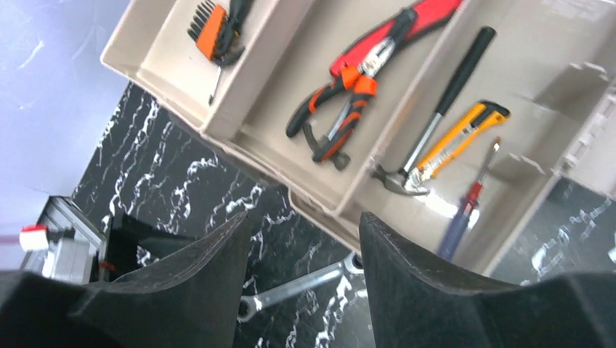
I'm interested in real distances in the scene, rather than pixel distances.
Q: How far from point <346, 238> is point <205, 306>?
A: 266 millimeters
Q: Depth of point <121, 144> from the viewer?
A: 628 millimeters
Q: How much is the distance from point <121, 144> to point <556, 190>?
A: 721 millimeters
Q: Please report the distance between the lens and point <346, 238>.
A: 338 millimeters
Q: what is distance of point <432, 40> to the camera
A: 309 millimeters
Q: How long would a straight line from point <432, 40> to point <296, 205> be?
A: 222 millimeters
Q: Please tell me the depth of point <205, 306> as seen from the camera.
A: 82 millimeters
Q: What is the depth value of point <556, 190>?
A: 369 millimeters
